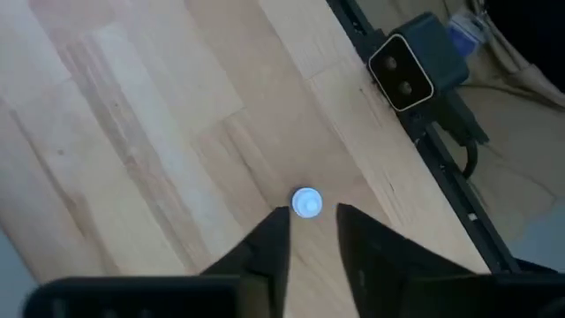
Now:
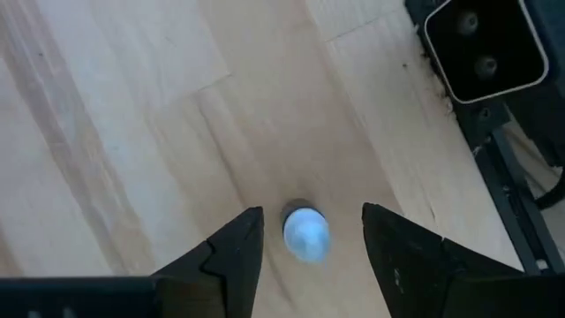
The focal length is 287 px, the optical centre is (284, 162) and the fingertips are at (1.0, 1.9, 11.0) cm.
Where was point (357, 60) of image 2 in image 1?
[329, 89]
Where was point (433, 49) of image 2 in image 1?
[376, 78]
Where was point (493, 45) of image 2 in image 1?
[406, 75]
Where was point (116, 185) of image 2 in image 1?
[173, 189]
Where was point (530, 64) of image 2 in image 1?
[425, 85]
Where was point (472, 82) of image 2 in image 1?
[402, 97]
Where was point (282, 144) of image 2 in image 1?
[285, 152]
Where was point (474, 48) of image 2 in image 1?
[398, 76]
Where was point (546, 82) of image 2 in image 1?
[435, 95]
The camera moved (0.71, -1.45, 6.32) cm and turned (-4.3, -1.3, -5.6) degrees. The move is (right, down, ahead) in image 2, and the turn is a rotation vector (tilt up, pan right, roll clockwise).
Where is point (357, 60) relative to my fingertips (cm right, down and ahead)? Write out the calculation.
Match in image 1: (329, 89)
Lens distortion: small, but the shift is too small to rely on once the turn is undone
Depth by eye: about 13.9 cm
Right of the camera = (x - centre x) * depth / focal length = (357 - 284) * 13.9 / 287 = 3.5 cm
Down from the camera = (y - centre y) * depth / focal length = (60 - 162) * 13.9 / 287 = -4.9 cm
From the fingertips = (right, down, depth) - fingertips = (3.5, -4.9, 13.9) - (1.0, 1.9, 11.0) = (2.5, -6.8, 2.9) cm
Between the fingers? no
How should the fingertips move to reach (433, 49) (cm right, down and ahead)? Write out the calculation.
Match in image 1: (376, 78)
Lens distortion: small
Without the rotation = (376, 78) rotated by (4.3, 1.3, 5.6) degrees = (395, 63)
Shift in x = 395 - 433 = -38 px
Pixels from centre = 395 - 284 = 111 px
Depth = (focal length * move right - pixels from centre * move ahead) / shift = (287 * 0.71 - 111 * 6.32) / (-38) = (203.77 - 701.52) / (-38) = -497.75 / (-38) = 13.1 cm
Right of the camera = (x - centre x) * depth / focal length = (433 - 284) * 13.1 / 287 = 6.8 cm
Down from the camera = (y - centre y) * depth / focal length = (49 - 162) * 13.1 / 287 = -5.2 cm
From the fingertips = (right, down, depth) - fingertips = (6.8, -5.2, 13.1) - (1.0, 1.9, 11.0) = (5.8, -7.1, 2.1) cm
Between the fingers? no
